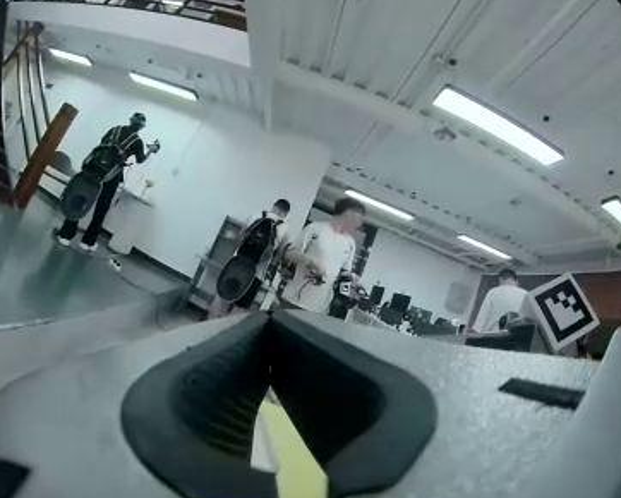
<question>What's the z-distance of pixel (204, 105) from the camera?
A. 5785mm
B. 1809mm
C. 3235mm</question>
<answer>C</answer>
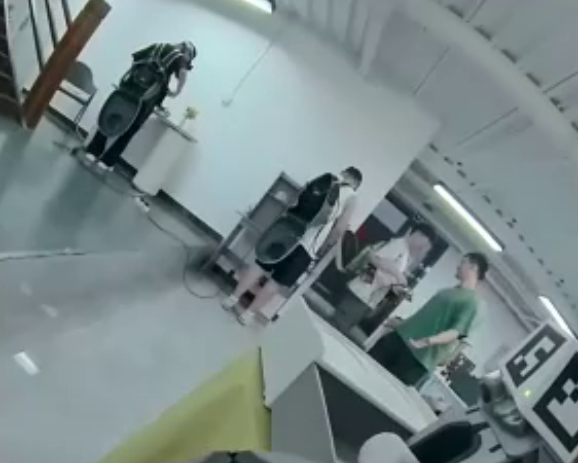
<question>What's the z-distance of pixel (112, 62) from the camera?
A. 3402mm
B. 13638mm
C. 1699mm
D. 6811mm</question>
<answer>A</answer>
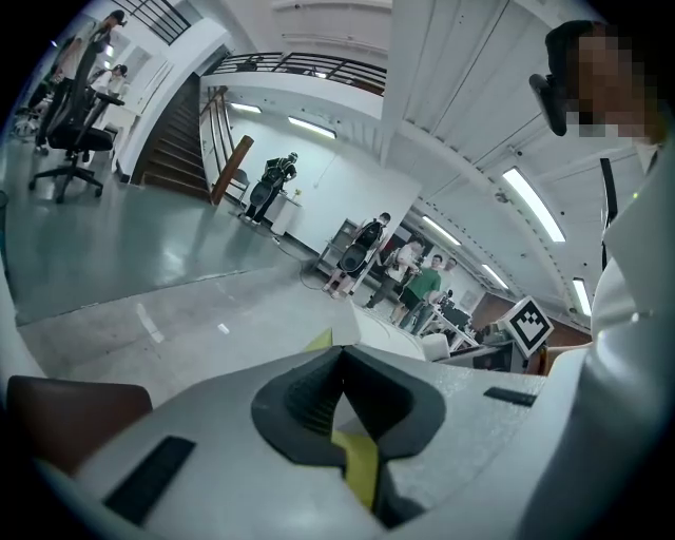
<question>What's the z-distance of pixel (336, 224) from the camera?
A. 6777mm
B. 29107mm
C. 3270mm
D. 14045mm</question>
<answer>C</answer>
